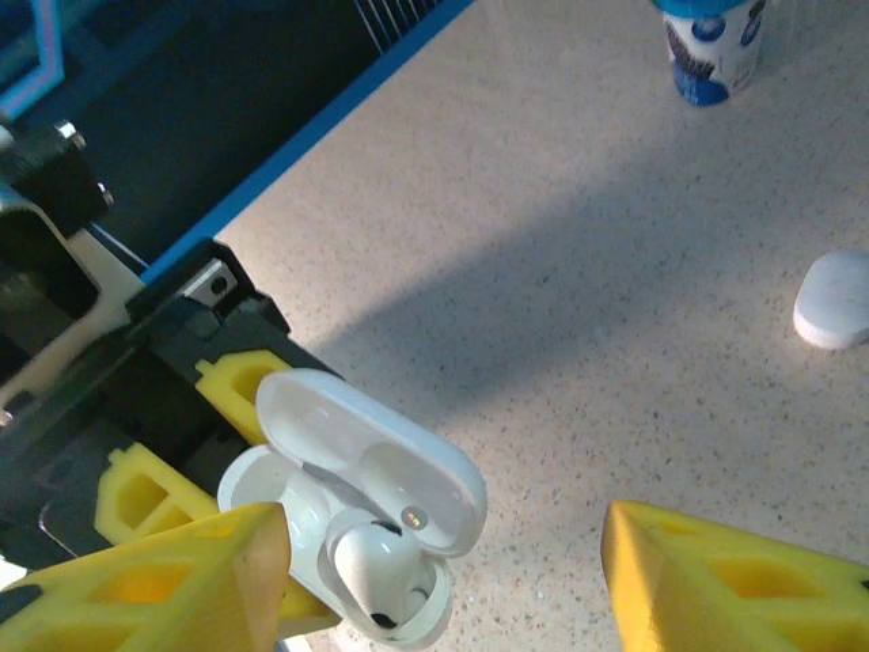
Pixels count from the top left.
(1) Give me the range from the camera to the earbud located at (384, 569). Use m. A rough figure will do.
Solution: Roughly 0.10 m from the viewpoint.
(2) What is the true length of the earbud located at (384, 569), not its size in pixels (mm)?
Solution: That's around 25 mm.
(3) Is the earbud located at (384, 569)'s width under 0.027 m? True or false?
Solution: true
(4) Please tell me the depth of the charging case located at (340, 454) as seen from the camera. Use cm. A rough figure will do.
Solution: 12 cm from the camera.
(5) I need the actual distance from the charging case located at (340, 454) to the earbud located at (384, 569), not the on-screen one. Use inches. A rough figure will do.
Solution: I'd say 1 in.
